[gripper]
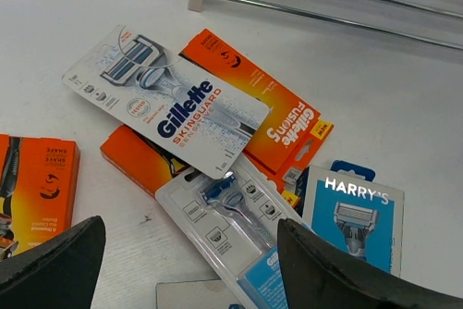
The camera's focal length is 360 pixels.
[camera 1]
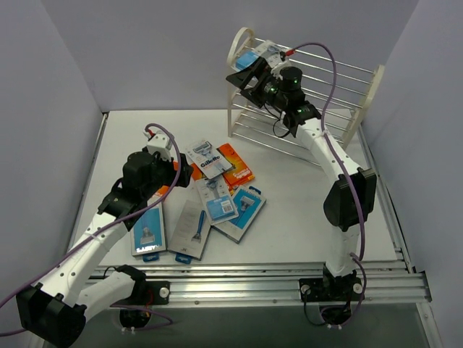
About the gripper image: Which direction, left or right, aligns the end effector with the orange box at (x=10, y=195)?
left

